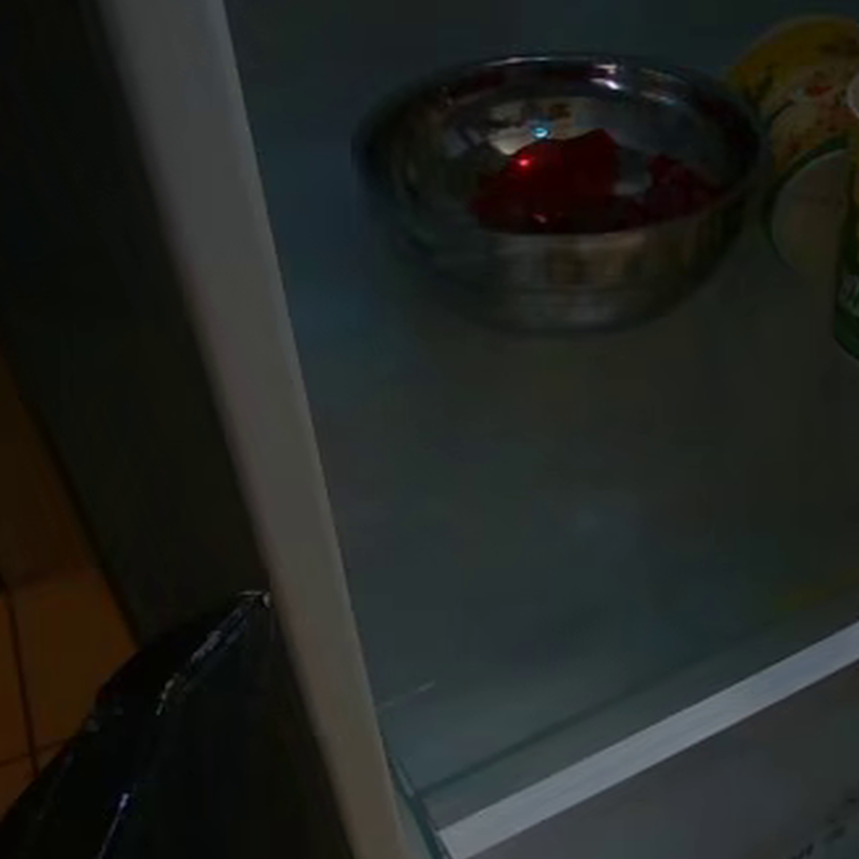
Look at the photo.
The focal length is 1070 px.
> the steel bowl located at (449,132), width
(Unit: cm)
16.5 centimeters
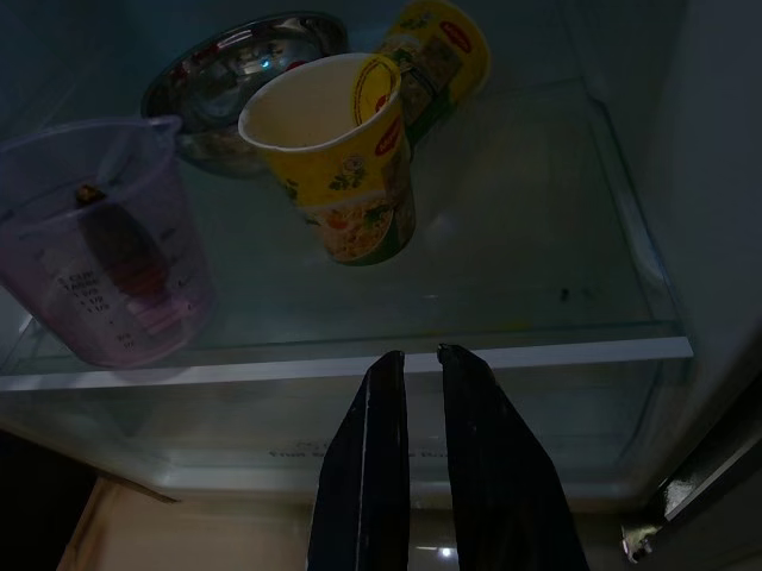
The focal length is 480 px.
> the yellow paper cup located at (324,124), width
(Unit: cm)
7.9 centimeters
